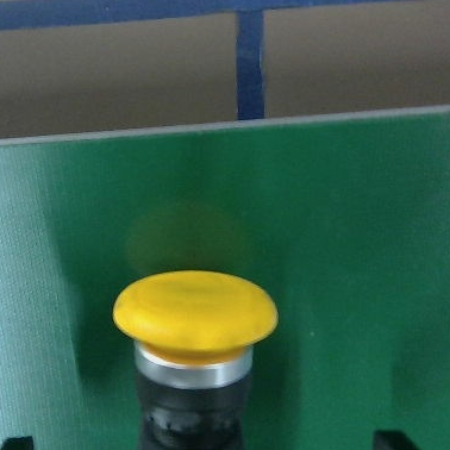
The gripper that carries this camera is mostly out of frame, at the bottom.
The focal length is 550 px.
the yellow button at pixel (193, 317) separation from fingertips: 4.9 cm
